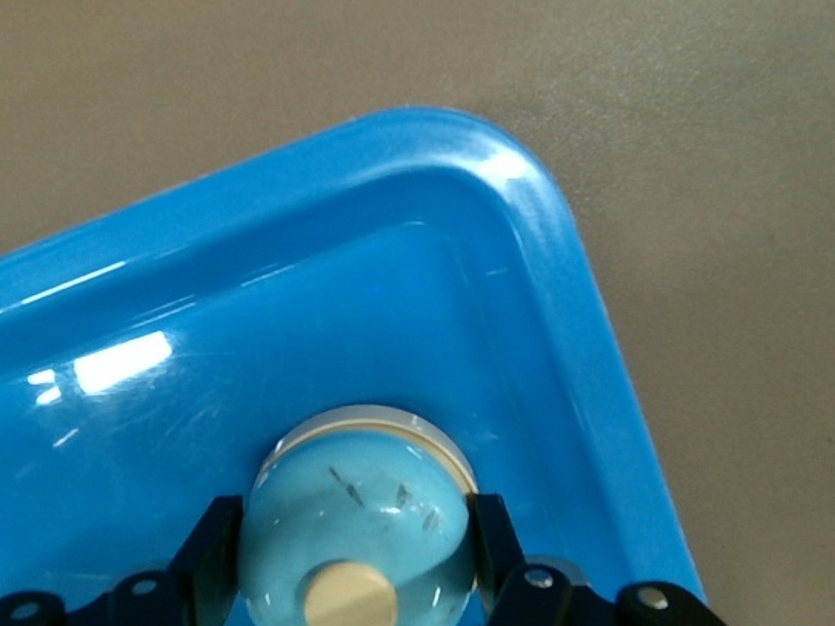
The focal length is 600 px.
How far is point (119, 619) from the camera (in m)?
0.102
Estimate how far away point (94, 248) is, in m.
0.132
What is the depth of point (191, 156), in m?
0.164
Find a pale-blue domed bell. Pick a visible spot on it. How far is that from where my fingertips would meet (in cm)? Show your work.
Where the fingertips would meet: pixel (356, 520), depth ≈ 16.4 cm
Pale-blue domed bell: pixel (357, 520), depth ≈ 12.8 cm
Forward = object depth - fingertip depth = 12.8 - 16.4 = -3.6 cm
Right of the fingertips ≈ 0.3 cm
Down from the fingertips ≈ -1.3 cm
Total distance = √(forward² + right² + down²) = √((-3.6)² + 0.3² + (-1.3)²) = 3.8 cm
